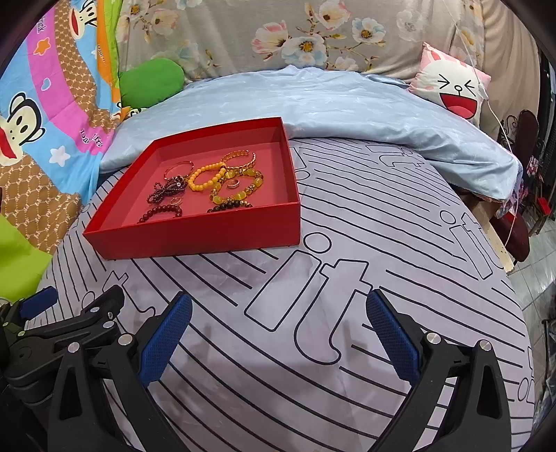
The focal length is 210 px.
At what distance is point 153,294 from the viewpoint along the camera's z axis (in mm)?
173

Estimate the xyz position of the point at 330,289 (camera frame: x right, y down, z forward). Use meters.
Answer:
(0.041, 0.044, 0.168)

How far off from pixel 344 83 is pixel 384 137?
1.588 ft

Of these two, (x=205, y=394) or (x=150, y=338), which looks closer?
(x=150, y=338)

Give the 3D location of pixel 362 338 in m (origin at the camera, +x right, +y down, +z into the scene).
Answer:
(0.061, 0.077, 0.137)

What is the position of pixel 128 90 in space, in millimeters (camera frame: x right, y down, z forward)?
(-662, -630, 603)

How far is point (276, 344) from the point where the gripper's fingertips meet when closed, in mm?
45

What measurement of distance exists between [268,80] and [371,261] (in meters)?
0.841

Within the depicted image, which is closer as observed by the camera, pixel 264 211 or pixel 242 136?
pixel 264 211

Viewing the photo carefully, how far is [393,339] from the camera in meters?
0.074

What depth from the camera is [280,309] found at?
6.31 inches

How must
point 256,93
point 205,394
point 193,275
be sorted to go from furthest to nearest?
point 256,93 > point 193,275 > point 205,394

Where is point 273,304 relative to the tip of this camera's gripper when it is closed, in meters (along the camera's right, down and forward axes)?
(-0.006, 0.018, 0.034)

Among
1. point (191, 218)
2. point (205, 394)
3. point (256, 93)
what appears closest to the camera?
point (205, 394)

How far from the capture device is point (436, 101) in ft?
2.016

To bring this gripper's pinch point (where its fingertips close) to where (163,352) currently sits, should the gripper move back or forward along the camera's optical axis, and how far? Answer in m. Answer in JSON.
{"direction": "back", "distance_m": 0.061}

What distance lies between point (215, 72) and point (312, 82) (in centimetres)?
53.6

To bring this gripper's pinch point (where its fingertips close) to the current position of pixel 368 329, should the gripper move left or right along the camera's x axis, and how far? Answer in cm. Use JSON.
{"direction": "right", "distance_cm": 6.6}

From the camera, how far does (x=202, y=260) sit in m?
0.195

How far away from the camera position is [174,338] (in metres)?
0.081

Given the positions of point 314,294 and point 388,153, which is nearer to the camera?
point 314,294

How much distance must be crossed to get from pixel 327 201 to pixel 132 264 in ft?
0.763

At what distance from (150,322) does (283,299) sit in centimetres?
11.0

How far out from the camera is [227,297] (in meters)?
0.169

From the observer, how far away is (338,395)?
0.366 feet

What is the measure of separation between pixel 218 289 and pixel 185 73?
1.158 meters

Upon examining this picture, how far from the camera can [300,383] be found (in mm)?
121
